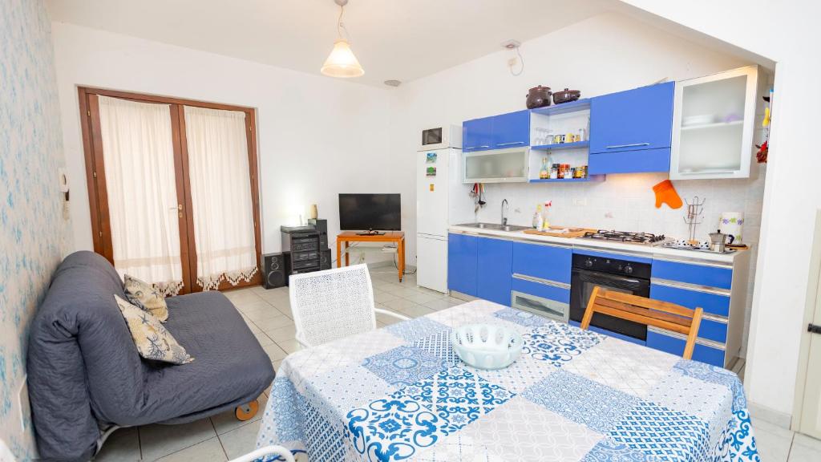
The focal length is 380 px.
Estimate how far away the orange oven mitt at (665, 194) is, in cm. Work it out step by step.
Edge pixels: (654, 202), (683, 203)
Actual span: about 23.4 cm
Span in the image = sqrt((683 - 654)^2 + (203 - 202)^2) = 29 px
Depth = focal length * actual span / span in the image = 380 * 23.4 / 29 = 306.6 cm
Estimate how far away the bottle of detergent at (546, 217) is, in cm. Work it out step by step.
Edge pixels: (547, 200), (545, 230)
Actual span: about 31.4 cm
Span in the image = sqrt((547 - 545)^2 + (230 - 200)^2) = 30 px
Depth = focal length * actual span / span in the image = 380 * 31.4 / 30 = 397.7 cm
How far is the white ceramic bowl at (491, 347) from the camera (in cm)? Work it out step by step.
Edge pixels: (451, 341), (522, 349)
Actual span: about 24.9 cm
Span in the image = sqrt((522 - 451)^2 + (349 - 341)^2) = 71 px
Depth = focal length * actual span / span in the image = 380 * 24.9 / 71 = 133.3 cm
